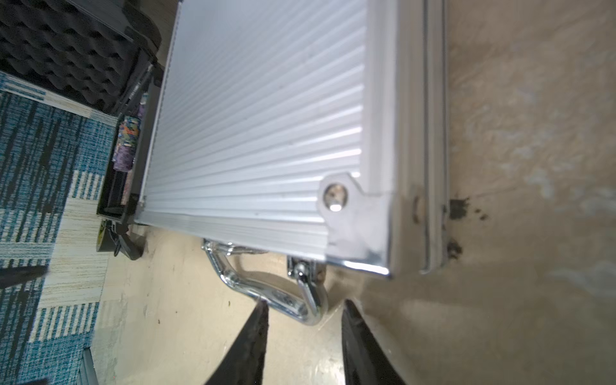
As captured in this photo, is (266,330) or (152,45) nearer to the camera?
(266,330)

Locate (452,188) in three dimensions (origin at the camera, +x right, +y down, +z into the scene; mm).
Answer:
(62, -1, 91)

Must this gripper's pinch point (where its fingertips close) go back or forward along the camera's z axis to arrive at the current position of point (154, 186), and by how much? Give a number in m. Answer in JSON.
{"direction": "forward", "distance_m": 0.073}

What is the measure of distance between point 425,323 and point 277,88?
4.20 inches

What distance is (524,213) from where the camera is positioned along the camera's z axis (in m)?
0.076

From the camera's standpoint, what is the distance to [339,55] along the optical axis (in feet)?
0.212

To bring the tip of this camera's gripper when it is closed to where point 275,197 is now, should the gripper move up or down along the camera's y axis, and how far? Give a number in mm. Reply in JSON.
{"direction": "up", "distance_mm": 49}

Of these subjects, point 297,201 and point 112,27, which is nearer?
point 297,201

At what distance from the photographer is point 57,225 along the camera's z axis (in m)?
0.553

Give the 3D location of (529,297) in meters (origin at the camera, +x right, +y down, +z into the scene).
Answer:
(0.075, 0.033, 0.072)

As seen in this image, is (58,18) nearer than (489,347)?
No

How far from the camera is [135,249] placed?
0.359 m

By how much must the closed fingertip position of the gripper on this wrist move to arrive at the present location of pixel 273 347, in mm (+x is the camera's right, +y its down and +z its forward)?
(-20, 45, 46)

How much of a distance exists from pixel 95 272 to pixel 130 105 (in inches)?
18.35

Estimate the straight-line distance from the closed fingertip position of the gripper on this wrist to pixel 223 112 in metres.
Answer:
0.099

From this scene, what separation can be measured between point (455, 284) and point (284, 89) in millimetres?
96

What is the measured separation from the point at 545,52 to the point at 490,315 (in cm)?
9.1

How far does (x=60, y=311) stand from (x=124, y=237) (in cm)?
44.5

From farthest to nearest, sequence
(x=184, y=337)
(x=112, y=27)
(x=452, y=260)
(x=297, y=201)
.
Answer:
(x=112, y=27), (x=184, y=337), (x=452, y=260), (x=297, y=201)

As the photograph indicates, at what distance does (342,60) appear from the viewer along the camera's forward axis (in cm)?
6.4

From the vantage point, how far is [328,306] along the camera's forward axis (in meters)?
0.119

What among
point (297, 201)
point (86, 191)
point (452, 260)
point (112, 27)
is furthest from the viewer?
point (86, 191)

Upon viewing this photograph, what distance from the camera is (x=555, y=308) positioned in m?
0.068

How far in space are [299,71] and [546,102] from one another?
0.088 metres

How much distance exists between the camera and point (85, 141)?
0.604m

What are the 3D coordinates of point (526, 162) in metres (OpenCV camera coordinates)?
(0.080, -0.009, 0.077)

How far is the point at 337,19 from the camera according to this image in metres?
0.068
